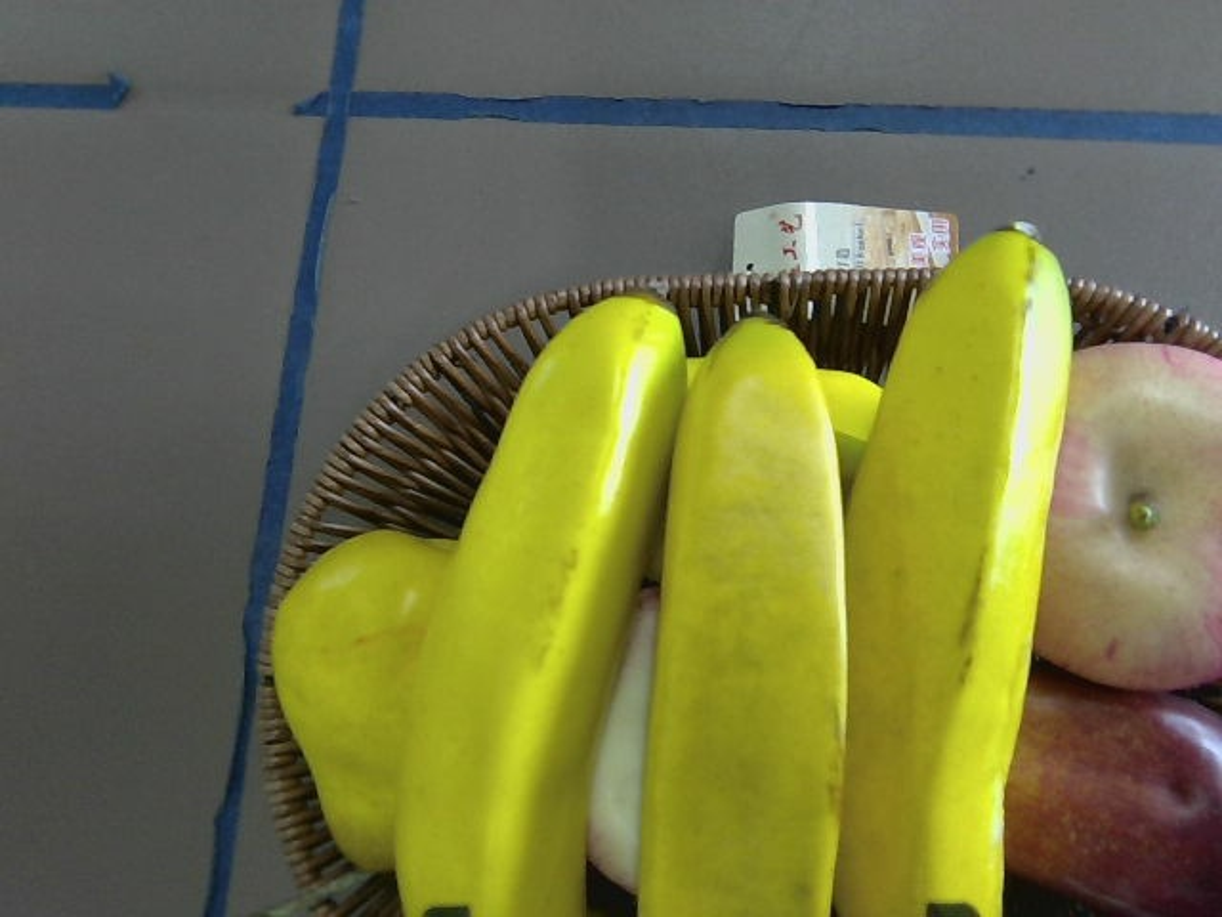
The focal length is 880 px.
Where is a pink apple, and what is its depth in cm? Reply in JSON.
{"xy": [1131, 600], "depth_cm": 19.3}
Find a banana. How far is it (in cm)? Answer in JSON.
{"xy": [524, 644], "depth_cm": 18.0}
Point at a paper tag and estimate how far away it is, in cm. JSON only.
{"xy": [783, 237], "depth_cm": 29.0}
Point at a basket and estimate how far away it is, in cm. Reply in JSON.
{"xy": [405, 469], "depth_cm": 27.5}
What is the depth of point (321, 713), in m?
0.21
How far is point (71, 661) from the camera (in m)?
0.32
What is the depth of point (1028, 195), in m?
0.29
